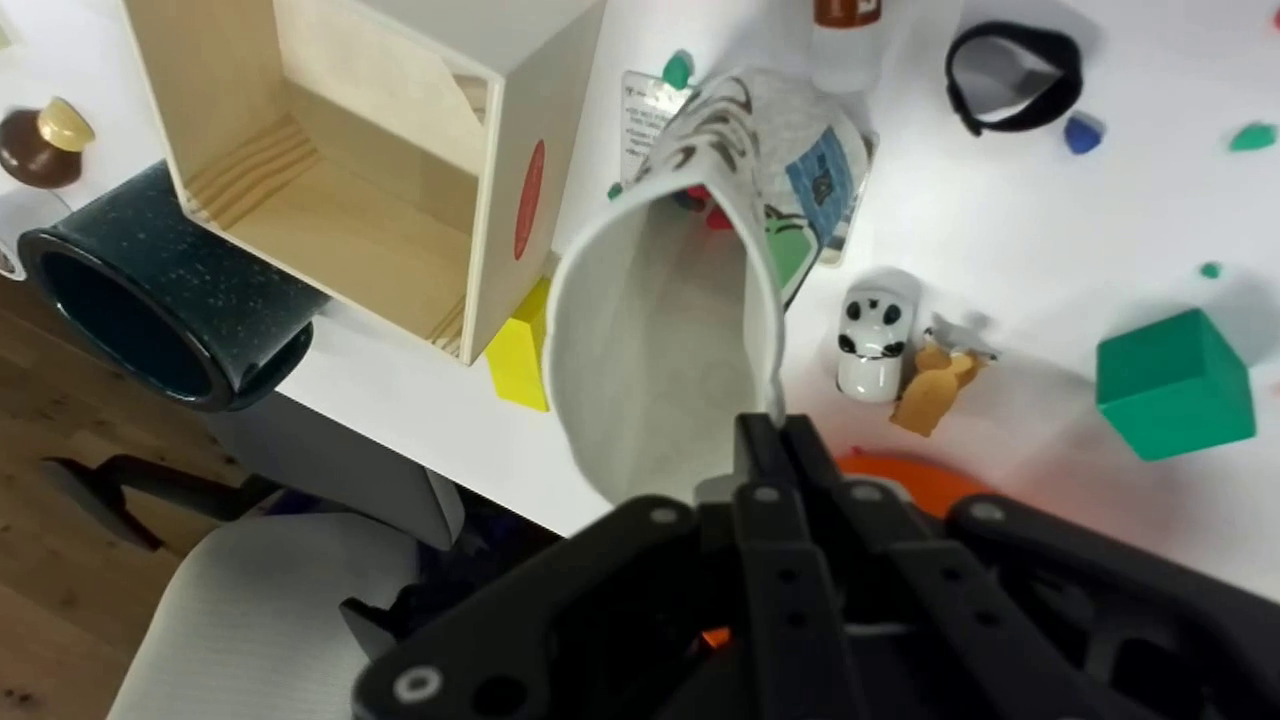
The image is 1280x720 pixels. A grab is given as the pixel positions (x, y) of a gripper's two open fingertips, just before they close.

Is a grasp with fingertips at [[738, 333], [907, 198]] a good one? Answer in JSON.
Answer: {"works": false, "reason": "misses"}

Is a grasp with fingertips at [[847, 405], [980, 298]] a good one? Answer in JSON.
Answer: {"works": true}

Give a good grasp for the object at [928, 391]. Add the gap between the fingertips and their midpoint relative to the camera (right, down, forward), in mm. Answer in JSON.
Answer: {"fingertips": [[813, 395], [1006, 291]], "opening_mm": 90, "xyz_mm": [92, -6, 269]}

